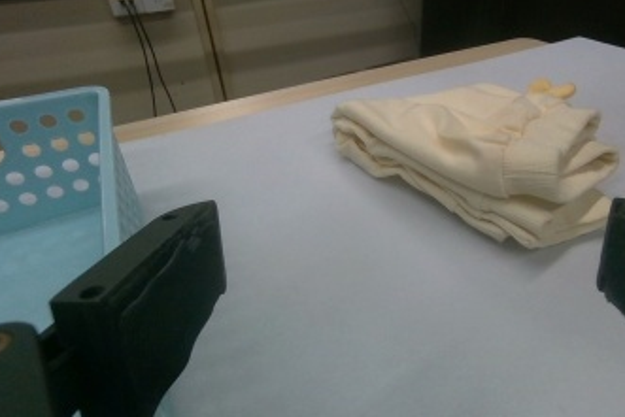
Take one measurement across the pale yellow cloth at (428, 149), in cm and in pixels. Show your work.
Real span ≈ 19.1 cm
Endpoints: (335, 133), (599, 181)
Span in the image = sqrt((599 - 335)^2 + (181 - 133)^2) = 268 px
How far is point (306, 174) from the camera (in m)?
0.321
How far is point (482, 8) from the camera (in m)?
1.431
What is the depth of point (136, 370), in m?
0.061
